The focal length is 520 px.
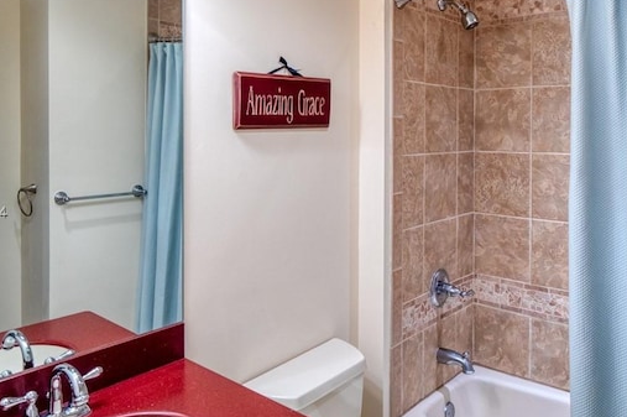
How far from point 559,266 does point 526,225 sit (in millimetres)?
221

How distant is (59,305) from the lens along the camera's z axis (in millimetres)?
1228

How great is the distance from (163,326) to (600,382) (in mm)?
1321

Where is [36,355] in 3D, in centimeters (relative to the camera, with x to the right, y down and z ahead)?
(-63, 34, 118)

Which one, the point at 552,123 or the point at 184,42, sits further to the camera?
the point at 552,123

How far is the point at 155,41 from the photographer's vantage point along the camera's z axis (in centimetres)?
136

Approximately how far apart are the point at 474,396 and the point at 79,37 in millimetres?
2159

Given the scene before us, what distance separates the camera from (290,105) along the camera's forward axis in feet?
5.42

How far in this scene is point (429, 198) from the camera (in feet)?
7.13

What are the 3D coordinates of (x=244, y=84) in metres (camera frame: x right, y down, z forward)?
(-0.20, -0.35, 1.50)

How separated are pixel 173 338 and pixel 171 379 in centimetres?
13

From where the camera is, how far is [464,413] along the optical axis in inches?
93.7

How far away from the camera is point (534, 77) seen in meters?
2.29

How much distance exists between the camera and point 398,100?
6.42 ft

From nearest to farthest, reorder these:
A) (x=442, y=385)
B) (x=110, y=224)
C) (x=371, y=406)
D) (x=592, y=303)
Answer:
(x=110, y=224), (x=592, y=303), (x=371, y=406), (x=442, y=385)

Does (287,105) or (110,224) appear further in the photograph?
(287,105)

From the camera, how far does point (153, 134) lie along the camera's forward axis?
137 cm

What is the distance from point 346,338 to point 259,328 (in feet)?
1.56

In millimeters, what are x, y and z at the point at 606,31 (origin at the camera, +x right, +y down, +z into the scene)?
(887, -535, 1608)

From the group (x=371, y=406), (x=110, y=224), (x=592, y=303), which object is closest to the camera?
(x=110, y=224)

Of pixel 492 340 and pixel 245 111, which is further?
pixel 492 340

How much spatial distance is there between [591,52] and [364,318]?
1.18 meters

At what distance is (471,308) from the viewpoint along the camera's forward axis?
2.54 metres
